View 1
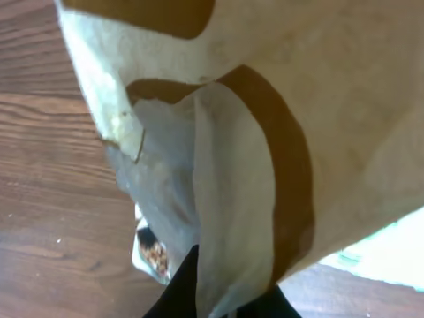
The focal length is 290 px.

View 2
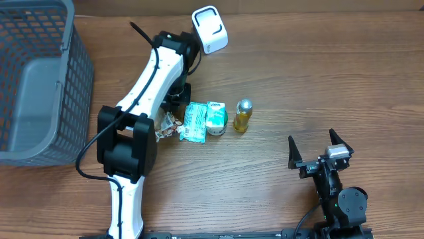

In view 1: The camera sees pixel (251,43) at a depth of 4.7in.
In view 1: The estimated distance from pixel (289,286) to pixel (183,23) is 7.5in.
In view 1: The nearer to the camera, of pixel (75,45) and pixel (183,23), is pixel (183,23).
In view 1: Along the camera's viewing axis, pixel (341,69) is 4.2in out.
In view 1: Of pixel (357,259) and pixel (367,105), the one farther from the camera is pixel (357,259).
